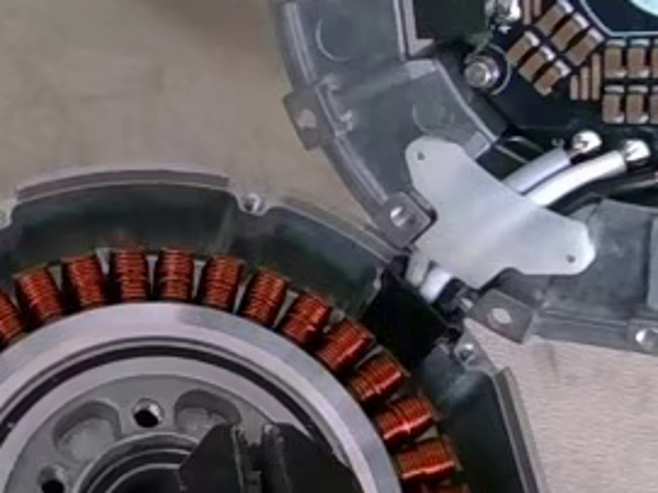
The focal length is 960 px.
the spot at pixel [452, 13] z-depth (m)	0.098
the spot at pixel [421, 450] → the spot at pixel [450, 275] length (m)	0.018
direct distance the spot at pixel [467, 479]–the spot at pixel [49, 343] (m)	0.047
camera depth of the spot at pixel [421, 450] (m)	0.102
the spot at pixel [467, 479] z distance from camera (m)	0.105
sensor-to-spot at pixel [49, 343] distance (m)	0.094
